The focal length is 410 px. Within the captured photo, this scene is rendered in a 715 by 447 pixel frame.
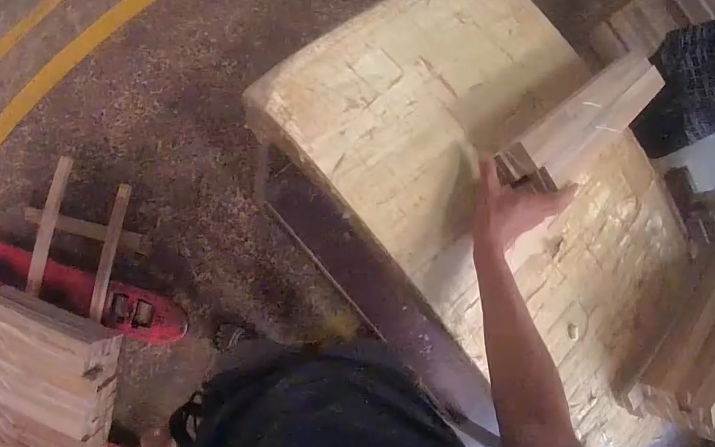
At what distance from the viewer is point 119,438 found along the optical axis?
113.8 centimetres

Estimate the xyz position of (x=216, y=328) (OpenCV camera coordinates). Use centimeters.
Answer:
(-46.4, 34.3, 128.0)

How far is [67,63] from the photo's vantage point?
1274mm

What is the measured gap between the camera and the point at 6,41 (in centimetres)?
112.2

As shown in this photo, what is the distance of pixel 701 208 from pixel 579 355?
0.580 meters

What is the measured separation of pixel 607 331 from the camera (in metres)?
0.616

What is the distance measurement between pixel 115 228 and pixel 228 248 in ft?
1.253

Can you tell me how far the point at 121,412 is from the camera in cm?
115.0

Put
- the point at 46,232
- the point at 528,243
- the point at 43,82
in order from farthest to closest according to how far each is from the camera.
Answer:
1. the point at 43,82
2. the point at 46,232
3. the point at 528,243

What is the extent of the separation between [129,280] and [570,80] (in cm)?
136.2

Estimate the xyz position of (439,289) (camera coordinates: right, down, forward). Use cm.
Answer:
(11.5, 9.0, 56.1)

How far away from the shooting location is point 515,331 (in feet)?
1.417

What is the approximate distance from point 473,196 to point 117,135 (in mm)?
1261

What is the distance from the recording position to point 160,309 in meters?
1.230

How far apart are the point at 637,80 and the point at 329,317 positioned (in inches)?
45.41

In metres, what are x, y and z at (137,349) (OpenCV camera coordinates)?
(-0.735, 0.411, 1.193)

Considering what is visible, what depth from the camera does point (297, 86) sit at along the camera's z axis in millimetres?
545

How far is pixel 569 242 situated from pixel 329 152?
413mm

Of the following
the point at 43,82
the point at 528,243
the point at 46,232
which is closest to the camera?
the point at 528,243

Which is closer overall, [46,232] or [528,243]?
[528,243]

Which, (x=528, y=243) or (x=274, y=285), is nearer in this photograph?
(x=528, y=243)

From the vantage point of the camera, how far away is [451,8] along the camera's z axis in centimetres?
63.0
